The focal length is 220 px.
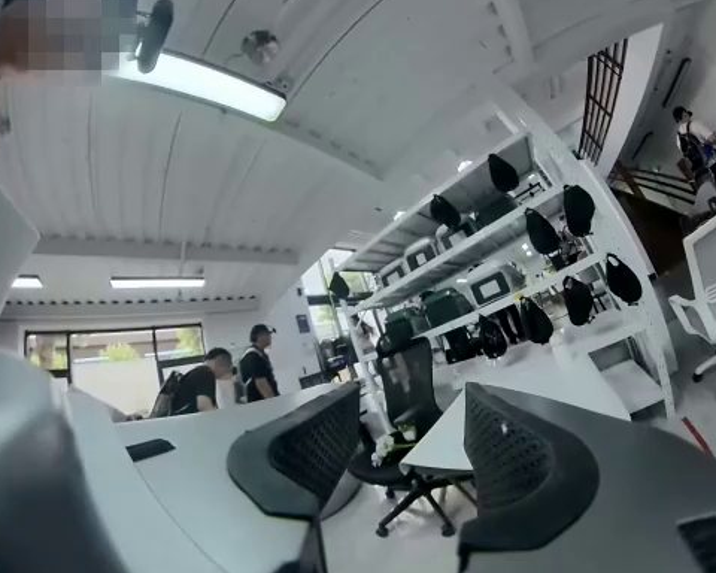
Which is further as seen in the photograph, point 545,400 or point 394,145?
point 394,145

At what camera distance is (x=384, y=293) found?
172.0 cm

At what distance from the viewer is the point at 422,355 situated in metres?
1.322

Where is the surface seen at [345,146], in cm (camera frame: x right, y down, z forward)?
(-16.6, -136.4, 201.9)

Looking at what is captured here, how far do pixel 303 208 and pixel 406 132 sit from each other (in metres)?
1.480

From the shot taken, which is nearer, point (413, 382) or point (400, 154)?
point (413, 382)

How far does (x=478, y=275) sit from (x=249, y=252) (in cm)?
303.6

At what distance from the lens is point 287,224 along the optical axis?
291.3cm

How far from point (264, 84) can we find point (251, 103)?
141 mm

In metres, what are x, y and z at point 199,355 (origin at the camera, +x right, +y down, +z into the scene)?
(-3.042, 1.305, 3.927)

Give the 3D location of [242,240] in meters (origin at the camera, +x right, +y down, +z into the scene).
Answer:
(-1.573, -0.594, 2.948)

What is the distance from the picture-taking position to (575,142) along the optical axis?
3.225 metres

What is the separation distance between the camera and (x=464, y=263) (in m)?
1.680

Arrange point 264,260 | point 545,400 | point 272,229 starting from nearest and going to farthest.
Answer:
point 545,400 → point 272,229 → point 264,260

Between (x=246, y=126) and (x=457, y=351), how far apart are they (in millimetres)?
2675

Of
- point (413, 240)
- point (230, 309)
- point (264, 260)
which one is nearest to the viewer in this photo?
point (413, 240)

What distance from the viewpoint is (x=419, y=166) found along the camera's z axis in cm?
209.7

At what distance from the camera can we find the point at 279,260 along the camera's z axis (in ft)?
11.366

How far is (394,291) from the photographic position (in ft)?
5.657

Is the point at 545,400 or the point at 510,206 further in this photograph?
the point at 510,206

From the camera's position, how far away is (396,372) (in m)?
1.477

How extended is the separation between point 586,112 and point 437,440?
617.3 cm

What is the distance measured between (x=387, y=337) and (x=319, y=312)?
3.675m
